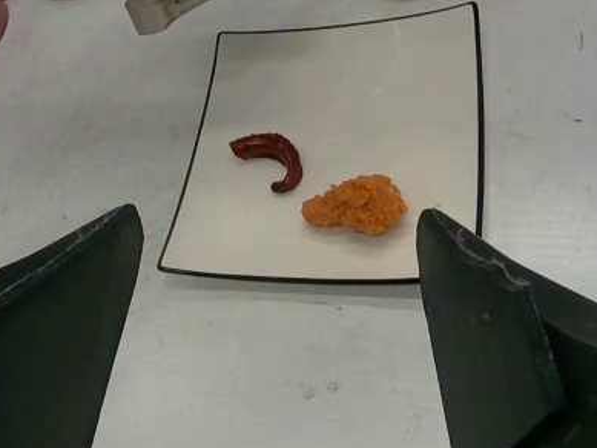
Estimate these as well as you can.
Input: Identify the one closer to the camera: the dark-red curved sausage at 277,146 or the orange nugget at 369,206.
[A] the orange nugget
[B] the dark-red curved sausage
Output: [A]
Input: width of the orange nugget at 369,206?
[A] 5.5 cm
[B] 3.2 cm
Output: [B]
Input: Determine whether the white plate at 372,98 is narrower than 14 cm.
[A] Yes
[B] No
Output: [B]
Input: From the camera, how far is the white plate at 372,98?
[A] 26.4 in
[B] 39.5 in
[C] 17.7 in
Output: [C]
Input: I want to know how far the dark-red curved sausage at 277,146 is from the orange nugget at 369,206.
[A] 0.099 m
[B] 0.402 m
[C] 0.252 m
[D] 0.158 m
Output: [A]
